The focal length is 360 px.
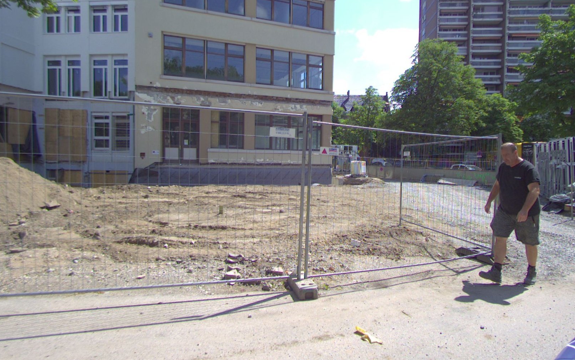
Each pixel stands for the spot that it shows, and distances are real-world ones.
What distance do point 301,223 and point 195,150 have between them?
16.0m

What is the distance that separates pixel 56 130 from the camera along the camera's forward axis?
2762 cm

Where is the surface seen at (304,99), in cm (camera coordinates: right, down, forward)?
(124, -548, 2492)

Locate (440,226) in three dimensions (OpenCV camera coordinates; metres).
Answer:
(3.95, 1.15, 9.13)

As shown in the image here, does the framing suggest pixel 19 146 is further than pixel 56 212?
Yes

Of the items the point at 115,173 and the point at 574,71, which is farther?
the point at 115,173

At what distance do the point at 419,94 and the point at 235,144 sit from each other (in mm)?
18738

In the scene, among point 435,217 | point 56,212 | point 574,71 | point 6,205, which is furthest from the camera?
point 574,71

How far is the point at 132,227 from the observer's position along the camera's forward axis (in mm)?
7085

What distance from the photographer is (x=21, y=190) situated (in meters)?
9.02

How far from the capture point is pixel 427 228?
8292 millimetres

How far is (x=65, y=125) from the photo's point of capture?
27.5 m

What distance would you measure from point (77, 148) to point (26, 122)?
165 inches

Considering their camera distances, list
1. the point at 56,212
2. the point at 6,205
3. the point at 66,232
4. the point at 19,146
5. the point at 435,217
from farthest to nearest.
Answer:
the point at 19,146, the point at 435,217, the point at 56,212, the point at 6,205, the point at 66,232

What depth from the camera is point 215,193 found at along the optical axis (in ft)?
45.4

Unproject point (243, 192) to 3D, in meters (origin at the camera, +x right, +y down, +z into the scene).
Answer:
(-1.81, 0.48, 14.81)

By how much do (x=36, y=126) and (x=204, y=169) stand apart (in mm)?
15539

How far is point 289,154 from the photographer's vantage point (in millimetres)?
24670

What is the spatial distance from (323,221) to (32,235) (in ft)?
19.0

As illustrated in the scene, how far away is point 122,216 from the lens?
30.6ft

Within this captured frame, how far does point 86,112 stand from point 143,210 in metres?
21.4

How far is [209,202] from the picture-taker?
11.4 m

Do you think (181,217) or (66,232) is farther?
(181,217)
